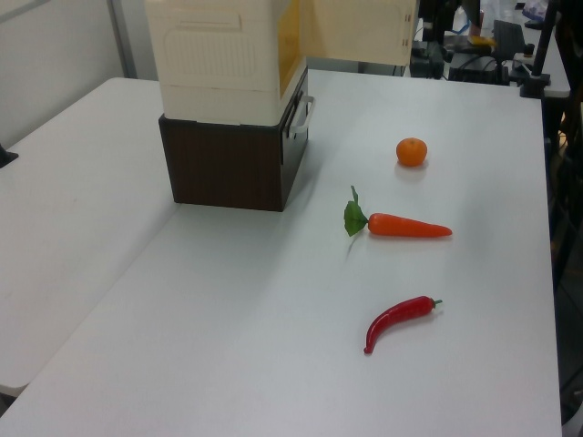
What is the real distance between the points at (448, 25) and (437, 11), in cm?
10.3
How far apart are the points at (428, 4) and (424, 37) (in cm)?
6.8
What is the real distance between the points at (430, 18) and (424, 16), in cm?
1.3
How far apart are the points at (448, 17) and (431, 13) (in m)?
0.12
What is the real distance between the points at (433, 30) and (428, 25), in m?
0.01
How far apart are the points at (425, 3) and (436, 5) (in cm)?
3.3
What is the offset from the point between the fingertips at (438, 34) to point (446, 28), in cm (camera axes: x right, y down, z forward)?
2.4, -2.1, 2.9
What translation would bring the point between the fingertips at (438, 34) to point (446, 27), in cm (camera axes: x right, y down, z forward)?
2.4, -2.2, 2.8
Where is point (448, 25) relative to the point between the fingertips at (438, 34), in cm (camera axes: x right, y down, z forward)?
2.7, -2.5, 2.4
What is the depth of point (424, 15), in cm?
101.9
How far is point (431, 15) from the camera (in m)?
1.01
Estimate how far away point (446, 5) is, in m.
1.10
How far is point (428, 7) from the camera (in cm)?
103.7
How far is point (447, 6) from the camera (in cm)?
110.4
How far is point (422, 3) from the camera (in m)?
1.01
